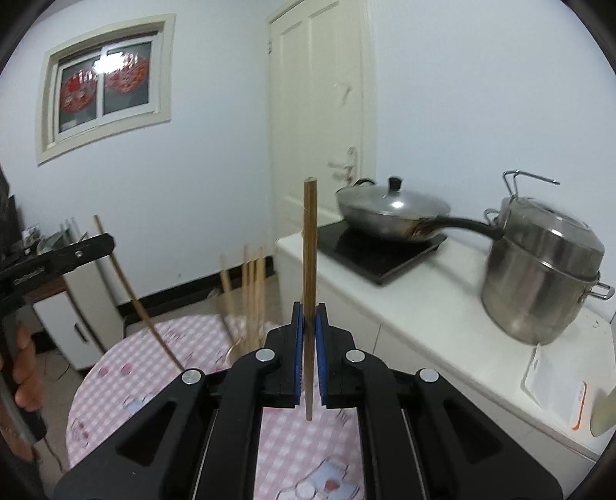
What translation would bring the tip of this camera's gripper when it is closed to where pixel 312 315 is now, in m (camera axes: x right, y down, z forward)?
(0.001, -0.005, -0.018)

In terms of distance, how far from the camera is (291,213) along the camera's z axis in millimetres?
1585

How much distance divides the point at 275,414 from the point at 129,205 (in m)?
1.534

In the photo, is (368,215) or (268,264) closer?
(368,215)

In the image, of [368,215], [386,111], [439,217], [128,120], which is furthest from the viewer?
[128,120]

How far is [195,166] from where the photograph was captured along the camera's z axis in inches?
54.90

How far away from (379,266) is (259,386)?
1.523 feet

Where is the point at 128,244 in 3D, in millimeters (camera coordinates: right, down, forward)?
(-1209, -46, 1291)

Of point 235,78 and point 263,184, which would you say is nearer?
point 235,78

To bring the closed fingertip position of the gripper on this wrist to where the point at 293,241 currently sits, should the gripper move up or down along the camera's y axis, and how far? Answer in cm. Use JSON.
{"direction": "up", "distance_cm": 6.3}

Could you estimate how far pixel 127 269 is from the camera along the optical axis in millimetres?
1331

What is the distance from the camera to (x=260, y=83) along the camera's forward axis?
138.0 centimetres

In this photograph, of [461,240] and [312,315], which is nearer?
[312,315]

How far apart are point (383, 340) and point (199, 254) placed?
1.542 m

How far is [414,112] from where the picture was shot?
0.675 m

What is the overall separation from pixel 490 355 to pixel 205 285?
5.955 ft

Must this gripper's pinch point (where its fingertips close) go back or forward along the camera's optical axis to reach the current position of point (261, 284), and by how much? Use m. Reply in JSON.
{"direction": "forward", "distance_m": 0.196}

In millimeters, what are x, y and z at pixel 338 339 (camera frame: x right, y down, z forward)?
(13, 36, 92)

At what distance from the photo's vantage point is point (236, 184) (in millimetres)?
1606

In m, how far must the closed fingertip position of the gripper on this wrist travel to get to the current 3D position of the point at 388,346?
0.356

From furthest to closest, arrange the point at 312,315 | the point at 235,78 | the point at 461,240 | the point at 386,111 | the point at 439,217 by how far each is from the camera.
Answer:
the point at 235,78
the point at 386,111
the point at 461,240
the point at 439,217
the point at 312,315

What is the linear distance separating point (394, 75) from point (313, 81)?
514 mm

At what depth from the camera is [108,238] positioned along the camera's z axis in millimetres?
151

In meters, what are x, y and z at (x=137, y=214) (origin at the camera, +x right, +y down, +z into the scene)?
(-1.115, -0.240, 1.269)

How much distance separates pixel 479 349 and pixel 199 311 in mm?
1641

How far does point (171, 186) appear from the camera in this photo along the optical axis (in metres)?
1.351

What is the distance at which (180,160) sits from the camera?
131.9cm
